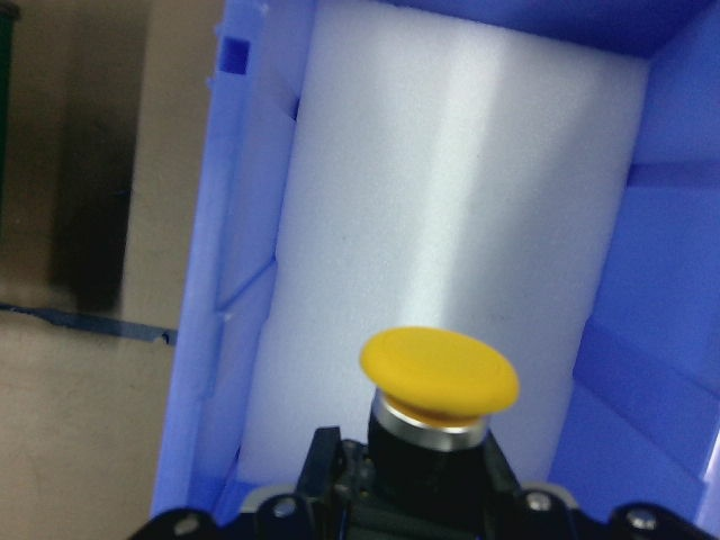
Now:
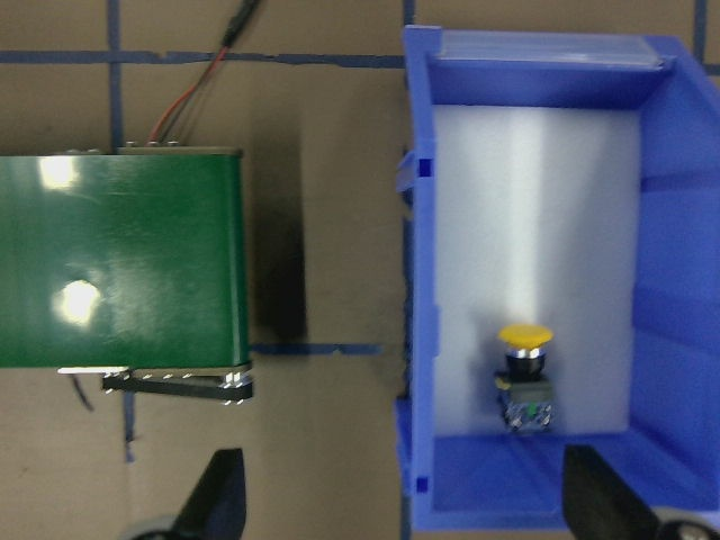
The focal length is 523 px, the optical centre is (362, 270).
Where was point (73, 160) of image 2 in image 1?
out of view
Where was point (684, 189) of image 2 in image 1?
[692, 189]
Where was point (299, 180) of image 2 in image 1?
[138, 81]
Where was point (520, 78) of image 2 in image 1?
out of view
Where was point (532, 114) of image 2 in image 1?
[490, 36]
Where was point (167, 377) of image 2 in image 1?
out of view
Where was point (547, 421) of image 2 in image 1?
hidden
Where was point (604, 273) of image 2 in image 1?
[550, 297]
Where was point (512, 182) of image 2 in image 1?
[439, 137]
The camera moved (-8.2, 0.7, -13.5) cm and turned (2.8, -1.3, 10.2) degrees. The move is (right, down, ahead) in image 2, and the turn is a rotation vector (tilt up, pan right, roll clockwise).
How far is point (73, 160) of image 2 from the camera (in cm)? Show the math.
In image 1: out of view, so can't triangulate
Depth by eye ≈ 36.0 cm
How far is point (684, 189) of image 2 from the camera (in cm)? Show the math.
In image 1: (692, 189)
Lens distortion: small
Without the rotation = (692, 189) rotated by (-2.8, 1.3, -10.2) degrees = (688, 156)
Disparity in y = 156 − 189 = -33 px
Pixels from centre = 156 − 270 = -114 px
Depth = (focal length × move down − pixels from centre × move ahead) / disparity = (523 × 0.7 − (-114) × (-13.5)) / (-33) = (366.1 − 1539) / (-33) = -1172.9 / (-33) = 35.5 cm
